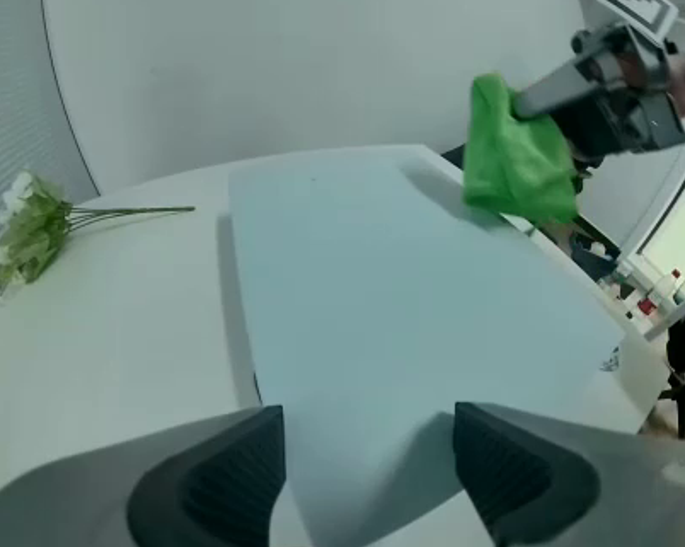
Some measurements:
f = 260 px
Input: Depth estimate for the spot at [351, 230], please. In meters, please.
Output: 0.158 m
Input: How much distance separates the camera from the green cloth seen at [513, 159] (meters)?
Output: 0.180 m
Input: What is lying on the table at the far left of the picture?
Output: a bunch of white flowers
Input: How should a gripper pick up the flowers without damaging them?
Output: grip gently by the stems
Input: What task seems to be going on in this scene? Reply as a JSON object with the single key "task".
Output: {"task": "a robot arm is moving a green cloth over a table, perhaps to wipe it"}
